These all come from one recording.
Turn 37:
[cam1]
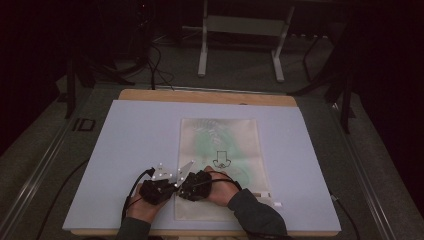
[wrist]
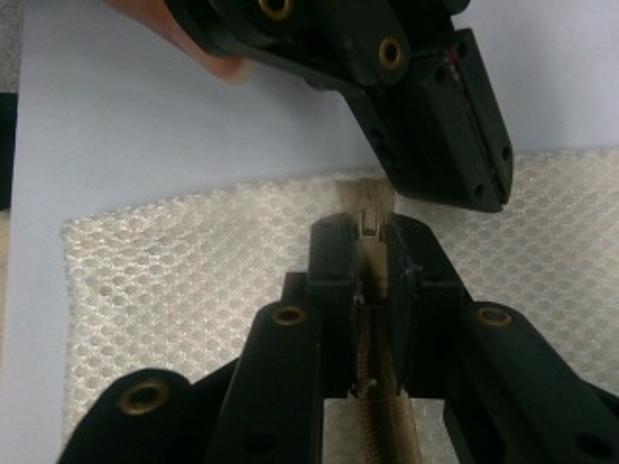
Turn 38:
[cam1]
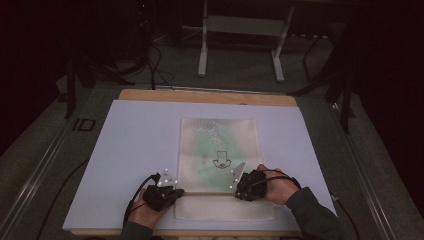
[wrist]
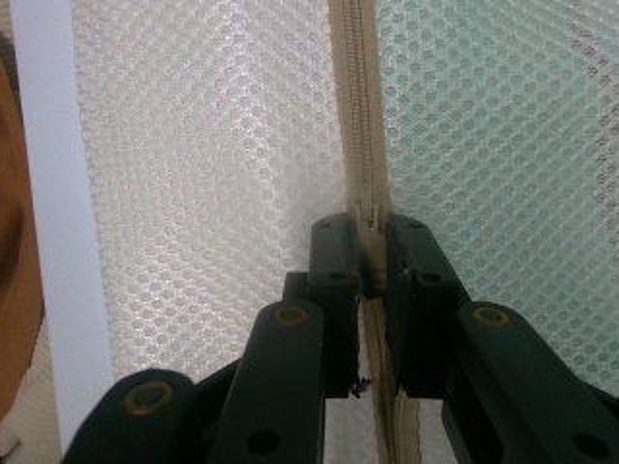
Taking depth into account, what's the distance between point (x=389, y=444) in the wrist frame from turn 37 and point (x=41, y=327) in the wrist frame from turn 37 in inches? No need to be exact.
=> 4 inches.
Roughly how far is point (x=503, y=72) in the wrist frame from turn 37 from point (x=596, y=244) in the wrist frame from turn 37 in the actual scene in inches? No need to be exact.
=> 2 inches.
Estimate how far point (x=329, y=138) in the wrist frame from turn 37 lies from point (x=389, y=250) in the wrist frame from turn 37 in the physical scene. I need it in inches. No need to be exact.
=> 2 inches.
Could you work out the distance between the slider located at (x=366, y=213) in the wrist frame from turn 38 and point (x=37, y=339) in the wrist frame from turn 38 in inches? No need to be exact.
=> 7 inches.
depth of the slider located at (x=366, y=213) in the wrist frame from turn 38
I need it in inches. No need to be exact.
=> 4 inches.
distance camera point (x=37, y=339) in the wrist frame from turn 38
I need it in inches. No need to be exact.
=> 8 inches.
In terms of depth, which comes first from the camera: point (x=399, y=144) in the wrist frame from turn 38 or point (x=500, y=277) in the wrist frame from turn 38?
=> Point (x=399, y=144) in the wrist frame from turn 38.
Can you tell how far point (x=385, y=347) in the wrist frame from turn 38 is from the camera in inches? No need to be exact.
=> 4 inches.
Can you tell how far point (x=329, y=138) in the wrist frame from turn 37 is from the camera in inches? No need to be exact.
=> 5 inches.
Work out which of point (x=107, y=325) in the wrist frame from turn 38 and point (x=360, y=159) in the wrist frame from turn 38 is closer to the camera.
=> Point (x=360, y=159) in the wrist frame from turn 38.
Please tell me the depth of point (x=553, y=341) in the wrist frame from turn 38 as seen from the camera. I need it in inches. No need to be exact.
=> 5 inches.
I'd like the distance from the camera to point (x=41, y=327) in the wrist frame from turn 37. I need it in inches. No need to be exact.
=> 5 inches.
